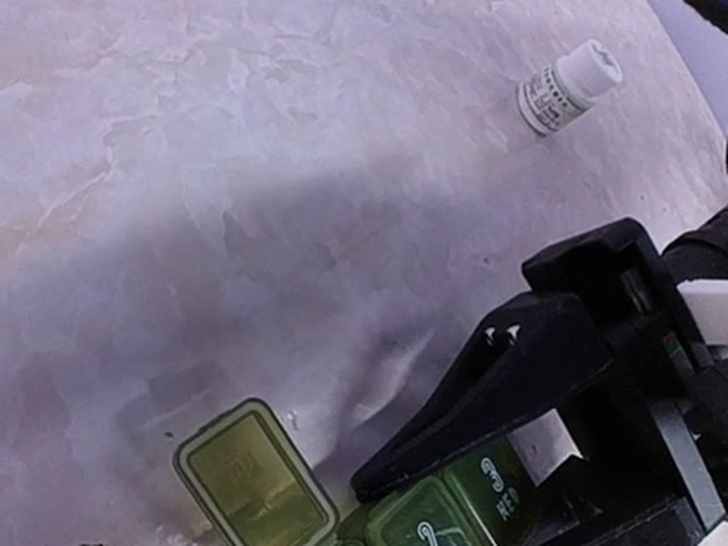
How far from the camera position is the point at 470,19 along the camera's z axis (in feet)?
0.987

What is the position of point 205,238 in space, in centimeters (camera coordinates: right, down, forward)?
(-4.6, -1.0, 17.3)

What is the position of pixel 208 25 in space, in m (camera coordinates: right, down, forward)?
(-0.055, -0.088, 0.200)

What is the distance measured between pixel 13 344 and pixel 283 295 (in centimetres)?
8.0

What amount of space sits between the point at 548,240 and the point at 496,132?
0.055 m

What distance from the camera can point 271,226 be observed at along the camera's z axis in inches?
7.40

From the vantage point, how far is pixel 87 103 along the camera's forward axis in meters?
0.164

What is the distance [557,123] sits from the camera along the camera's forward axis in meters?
0.291

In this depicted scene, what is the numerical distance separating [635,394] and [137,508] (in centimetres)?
13.1

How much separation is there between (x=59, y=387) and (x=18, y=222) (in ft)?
0.146

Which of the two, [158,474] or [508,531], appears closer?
[158,474]

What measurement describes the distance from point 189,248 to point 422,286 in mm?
85

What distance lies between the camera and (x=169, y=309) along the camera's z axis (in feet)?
0.523

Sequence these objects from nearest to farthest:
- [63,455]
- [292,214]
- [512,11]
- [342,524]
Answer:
[63,455], [342,524], [292,214], [512,11]

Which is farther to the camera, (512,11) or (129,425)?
(512,11)

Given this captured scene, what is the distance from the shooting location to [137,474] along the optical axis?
140mm

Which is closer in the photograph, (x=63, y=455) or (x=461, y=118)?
(x=63, y=455)

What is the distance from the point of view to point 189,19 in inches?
7.73

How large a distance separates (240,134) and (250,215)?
0.095 ft

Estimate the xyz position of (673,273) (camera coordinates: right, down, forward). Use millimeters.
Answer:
(96, 0, 174)

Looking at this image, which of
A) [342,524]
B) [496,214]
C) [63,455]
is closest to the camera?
[63,455]

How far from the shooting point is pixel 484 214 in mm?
250

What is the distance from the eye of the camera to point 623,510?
155 mm
